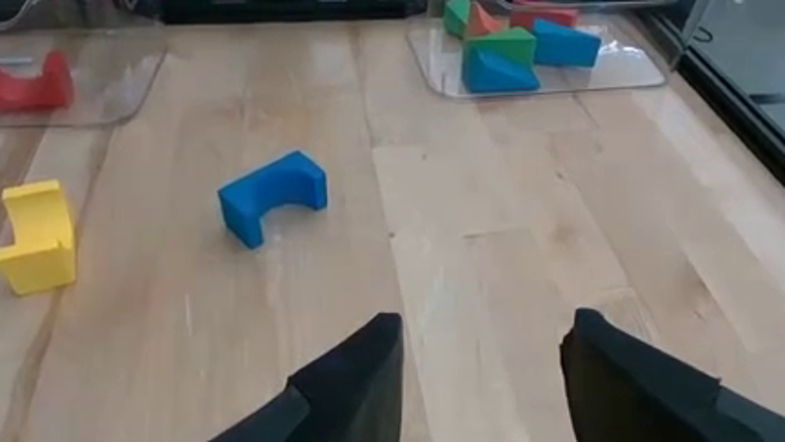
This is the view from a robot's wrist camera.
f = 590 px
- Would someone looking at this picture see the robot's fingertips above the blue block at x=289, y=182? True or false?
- False
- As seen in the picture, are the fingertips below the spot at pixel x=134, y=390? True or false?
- False
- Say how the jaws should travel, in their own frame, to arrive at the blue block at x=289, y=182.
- 10.2 cm to the left; 4.7 cm down; 26.5 cm forward
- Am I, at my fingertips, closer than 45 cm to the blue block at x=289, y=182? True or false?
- True
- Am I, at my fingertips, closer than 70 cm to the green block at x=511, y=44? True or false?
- True
